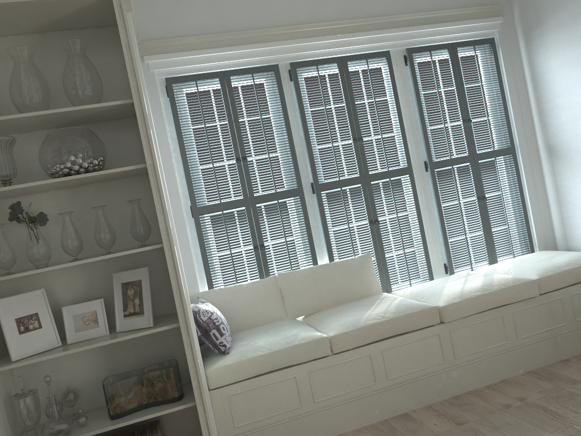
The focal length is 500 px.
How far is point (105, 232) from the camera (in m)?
2.57
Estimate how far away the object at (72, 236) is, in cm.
258.1
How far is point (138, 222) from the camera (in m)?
2.61
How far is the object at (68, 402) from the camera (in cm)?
265.7
